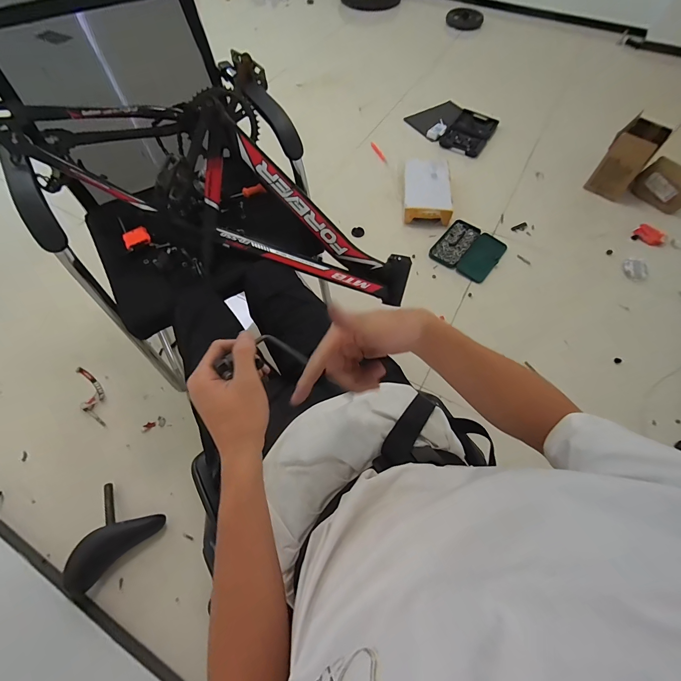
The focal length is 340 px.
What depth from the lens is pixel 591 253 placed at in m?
1.40

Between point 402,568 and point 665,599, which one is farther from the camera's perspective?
point 402,568

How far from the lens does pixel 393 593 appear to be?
24.3 centimetres

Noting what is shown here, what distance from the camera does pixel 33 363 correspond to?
1154 mm

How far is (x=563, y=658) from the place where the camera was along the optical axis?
0.17m

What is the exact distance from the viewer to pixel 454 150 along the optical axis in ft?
5.46

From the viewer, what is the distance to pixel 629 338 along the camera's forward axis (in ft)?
3.85

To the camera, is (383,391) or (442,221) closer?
(383,391)

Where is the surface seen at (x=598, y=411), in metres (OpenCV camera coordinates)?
(0.876, 0.243, 1.155)

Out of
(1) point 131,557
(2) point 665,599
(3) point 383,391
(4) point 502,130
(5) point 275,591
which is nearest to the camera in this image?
(2) point 665,599

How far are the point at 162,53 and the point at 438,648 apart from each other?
59.57 inches

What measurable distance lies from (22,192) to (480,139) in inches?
69.58

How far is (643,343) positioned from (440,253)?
76.1cm

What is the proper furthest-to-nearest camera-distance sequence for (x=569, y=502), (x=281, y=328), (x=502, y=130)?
(x=502, y=130) > (x=281, y=328) > (x=569, y=502)

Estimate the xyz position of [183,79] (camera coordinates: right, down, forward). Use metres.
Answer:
(-0.516, -0.855, 1.115)

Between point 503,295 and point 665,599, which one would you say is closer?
point 665,599

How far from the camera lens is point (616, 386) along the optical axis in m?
1.14

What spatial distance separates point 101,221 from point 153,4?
679 mm

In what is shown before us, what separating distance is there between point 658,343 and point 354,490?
1.38m

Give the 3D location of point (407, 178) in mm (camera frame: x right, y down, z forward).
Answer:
(291, -705, 1476)

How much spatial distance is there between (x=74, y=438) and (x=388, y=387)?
1.03 metres

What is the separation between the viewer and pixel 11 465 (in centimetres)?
98.7

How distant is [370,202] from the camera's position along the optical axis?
60.69 inches
